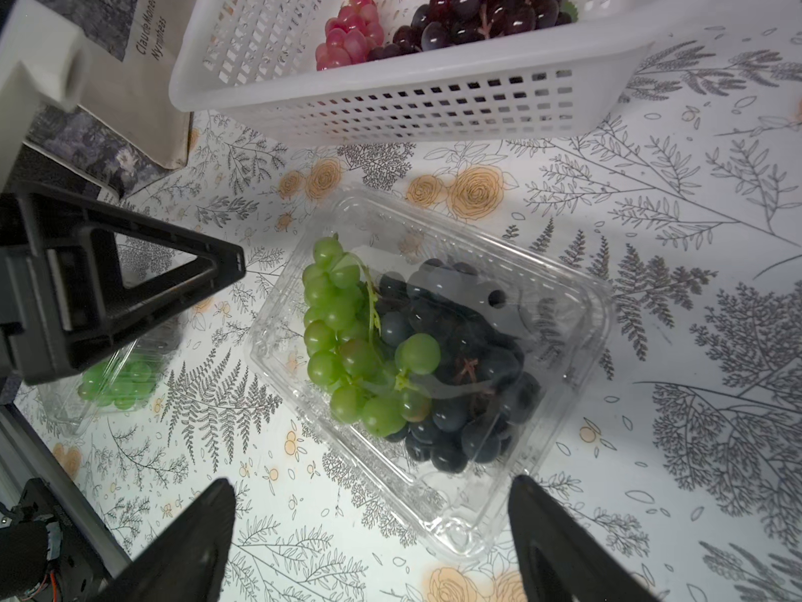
<question>how far ahead along the gripper direction is the green grapes near (350, 353)</question>
<answer>Approximately 0.095 m.</answer>
<question>Please report the left/right offset of the green grapes near (350, 353) from the gripper.</question>
<answer>Left by 0.011 m.</answer>
